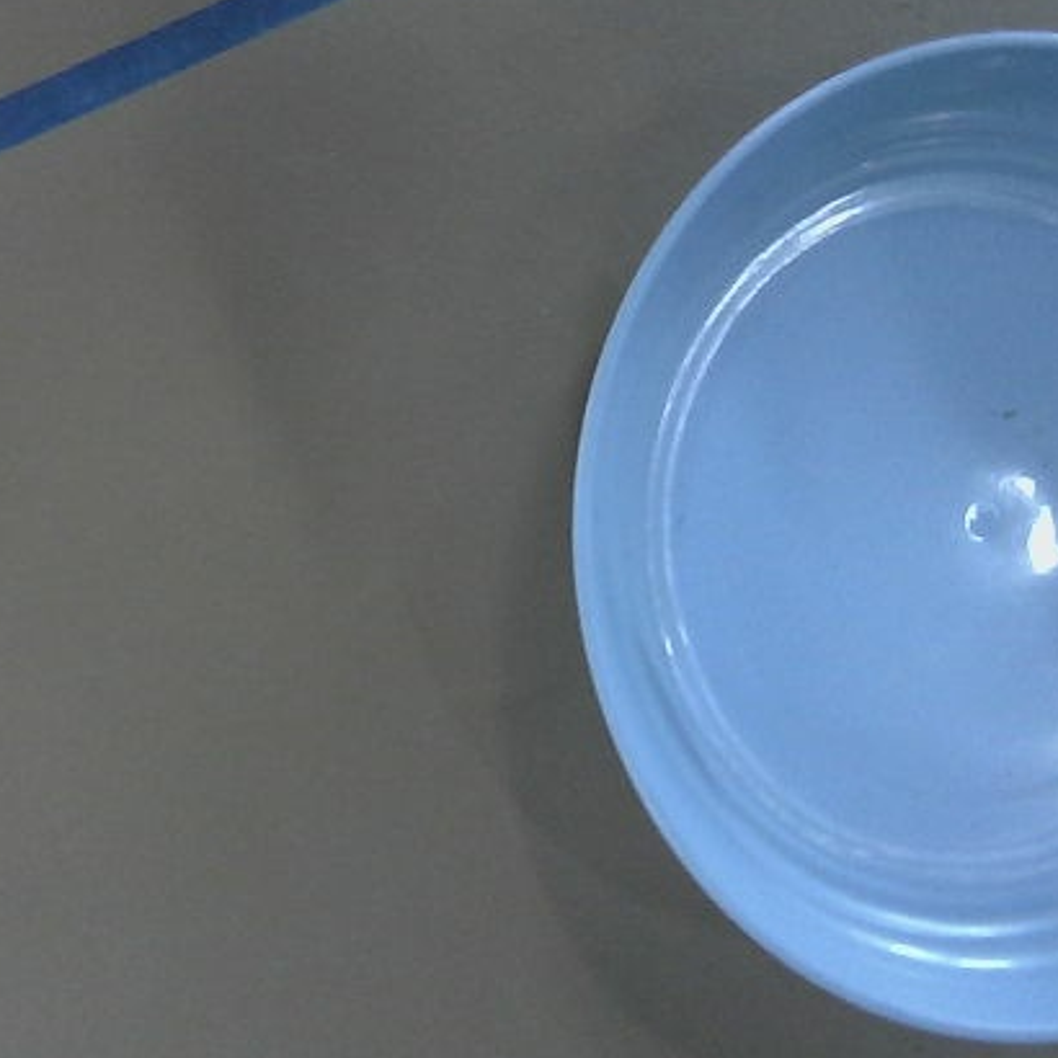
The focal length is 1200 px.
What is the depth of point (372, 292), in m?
0.247
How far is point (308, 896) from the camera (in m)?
0.241
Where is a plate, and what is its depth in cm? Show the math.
Location: (883, 501)
Endpoints: (885, 58), (885, 1012)
Size in pixels = 1012 - 58 = 954 px
Real size: about 18.2 cm
Depth = focal length * real size / size in pixels = 1200 * 18.2 / 954 = 22.9 cm
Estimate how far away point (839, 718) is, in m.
0.245
